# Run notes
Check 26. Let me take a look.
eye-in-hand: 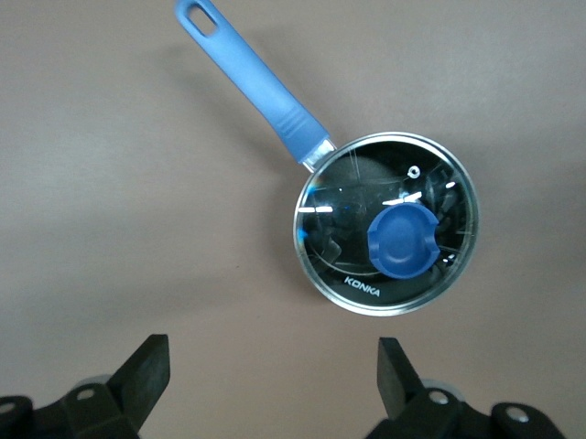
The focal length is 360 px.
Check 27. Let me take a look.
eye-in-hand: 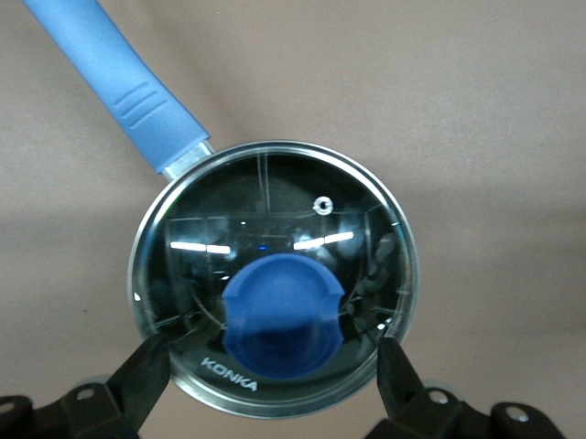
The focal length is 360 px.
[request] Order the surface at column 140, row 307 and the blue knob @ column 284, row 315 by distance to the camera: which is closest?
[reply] blue knob @ column 284, row 315
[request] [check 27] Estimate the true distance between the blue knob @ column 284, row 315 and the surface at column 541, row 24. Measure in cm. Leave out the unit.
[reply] 32.1
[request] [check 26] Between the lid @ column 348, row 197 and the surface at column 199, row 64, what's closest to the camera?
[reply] lid @ column 348, row 197
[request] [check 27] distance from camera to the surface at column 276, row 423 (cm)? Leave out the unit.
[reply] 31.5
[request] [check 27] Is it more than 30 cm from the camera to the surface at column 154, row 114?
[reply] No.
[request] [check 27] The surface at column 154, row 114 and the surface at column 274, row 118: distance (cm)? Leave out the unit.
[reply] 11.0
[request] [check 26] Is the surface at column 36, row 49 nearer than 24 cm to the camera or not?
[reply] No.
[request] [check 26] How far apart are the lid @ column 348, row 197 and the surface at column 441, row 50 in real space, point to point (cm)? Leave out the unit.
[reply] 20.9
